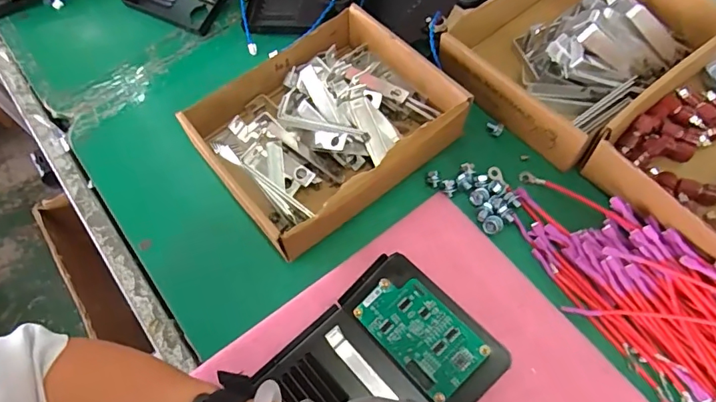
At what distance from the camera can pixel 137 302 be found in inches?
16.88

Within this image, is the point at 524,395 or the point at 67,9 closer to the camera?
the point at 524,395

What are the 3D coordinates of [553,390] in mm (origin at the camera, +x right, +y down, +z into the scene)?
(148, 144, 376)

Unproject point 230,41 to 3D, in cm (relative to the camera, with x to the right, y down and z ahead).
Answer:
(-15.1, -18.9, 57.2)

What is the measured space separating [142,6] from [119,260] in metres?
0.34

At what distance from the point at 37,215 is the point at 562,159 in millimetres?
810

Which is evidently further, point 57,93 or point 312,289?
point 57,93

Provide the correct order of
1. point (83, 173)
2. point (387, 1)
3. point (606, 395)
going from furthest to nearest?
point (387, 1)
point (83, 173)
point (606, 395)

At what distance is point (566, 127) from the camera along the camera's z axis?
0.44 metres

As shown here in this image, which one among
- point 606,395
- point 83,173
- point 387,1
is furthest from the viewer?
point 387,1

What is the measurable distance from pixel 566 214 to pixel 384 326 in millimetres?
195

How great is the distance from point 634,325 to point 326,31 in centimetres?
38.9

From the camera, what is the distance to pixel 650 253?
0.39 m

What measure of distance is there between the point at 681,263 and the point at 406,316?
21.7 centimetres

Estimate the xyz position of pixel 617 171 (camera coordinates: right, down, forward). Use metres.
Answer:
(0.220, -0.025, 0.428)

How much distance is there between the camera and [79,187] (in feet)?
1.61

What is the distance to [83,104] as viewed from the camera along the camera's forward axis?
53.5 cm

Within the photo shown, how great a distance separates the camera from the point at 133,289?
434 millimetres

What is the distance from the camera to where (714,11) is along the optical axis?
1.686 feet

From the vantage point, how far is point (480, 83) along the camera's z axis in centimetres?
47.8

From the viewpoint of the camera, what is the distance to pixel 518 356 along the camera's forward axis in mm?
386

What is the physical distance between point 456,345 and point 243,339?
0.566 ft

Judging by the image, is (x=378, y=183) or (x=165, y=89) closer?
(x=378, y=183)
